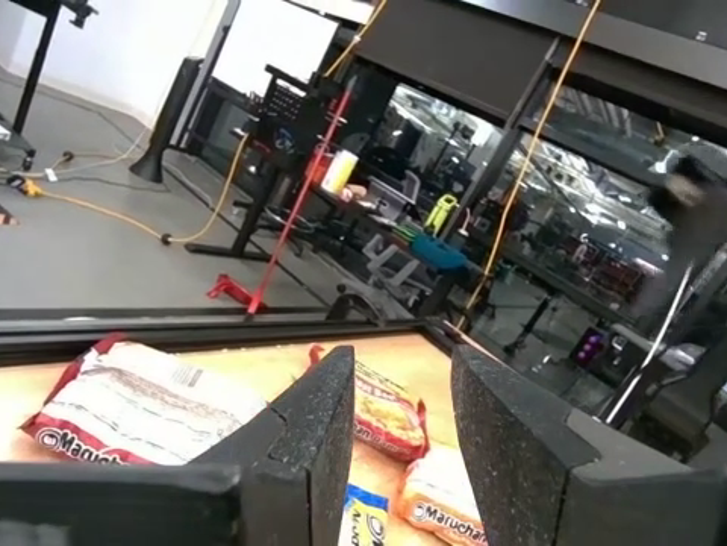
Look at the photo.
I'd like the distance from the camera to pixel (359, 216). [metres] 2.32m
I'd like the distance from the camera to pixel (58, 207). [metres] 2.49m
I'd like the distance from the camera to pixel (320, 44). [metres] 3.50m
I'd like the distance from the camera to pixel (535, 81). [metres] 3.11m
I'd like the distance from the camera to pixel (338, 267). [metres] 3.66m
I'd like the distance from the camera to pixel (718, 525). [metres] 0.04m
